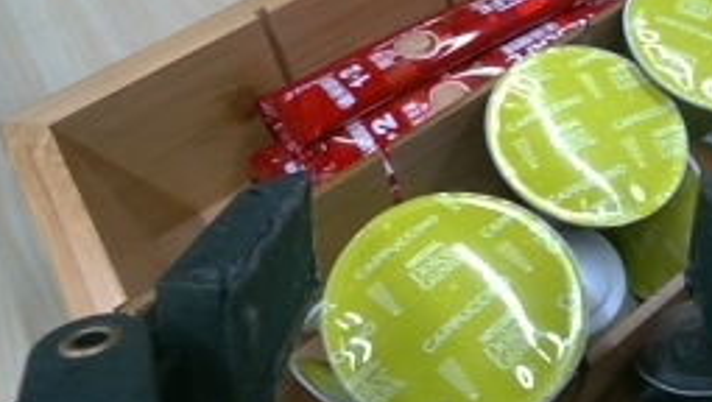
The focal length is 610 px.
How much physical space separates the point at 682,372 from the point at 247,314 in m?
0.115

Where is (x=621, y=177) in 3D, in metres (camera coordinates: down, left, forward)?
(-0.006, -0.066, 0.143)

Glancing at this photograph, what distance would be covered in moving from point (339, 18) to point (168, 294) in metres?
0.156

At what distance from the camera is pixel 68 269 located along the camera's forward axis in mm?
154

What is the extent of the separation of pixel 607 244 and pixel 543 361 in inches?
2.01

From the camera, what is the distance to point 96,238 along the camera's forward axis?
15.7 centimetres

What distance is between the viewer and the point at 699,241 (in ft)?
0.279

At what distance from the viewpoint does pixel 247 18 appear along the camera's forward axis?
0.192m

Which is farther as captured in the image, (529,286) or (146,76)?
(146,76)

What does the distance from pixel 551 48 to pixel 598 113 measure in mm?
24

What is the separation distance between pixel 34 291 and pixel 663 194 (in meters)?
0.221

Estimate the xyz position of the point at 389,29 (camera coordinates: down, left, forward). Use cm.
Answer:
(-6.3, -1.3, 22.1)

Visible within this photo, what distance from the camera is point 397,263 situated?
127 millimetres

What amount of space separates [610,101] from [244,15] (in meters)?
0.113

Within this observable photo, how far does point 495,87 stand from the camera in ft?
0.512

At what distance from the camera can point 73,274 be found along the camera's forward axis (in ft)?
0.501

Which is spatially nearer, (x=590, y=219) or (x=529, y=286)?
(x=529, y=286)

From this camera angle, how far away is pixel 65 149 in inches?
7.12

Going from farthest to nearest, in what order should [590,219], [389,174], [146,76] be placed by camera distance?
[146,76]
[389,174]
[590,219]

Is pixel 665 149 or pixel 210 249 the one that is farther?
pixel 665 149

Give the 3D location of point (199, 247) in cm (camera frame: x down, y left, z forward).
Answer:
(0.5, 1.8, 7.7)

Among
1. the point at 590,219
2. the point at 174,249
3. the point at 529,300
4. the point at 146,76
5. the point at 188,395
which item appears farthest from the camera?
the point at 174,249

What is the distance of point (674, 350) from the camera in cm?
13.8
